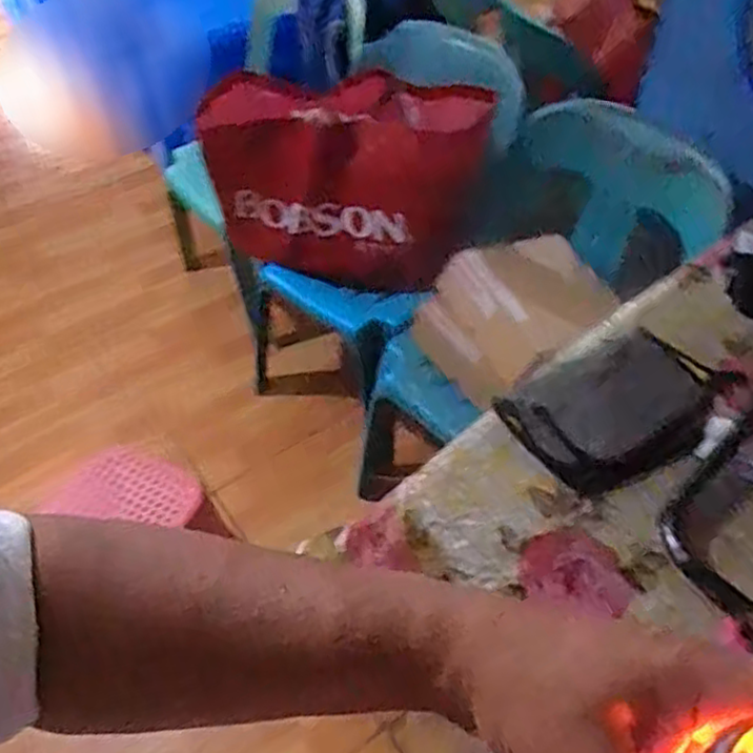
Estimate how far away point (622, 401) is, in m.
0.875
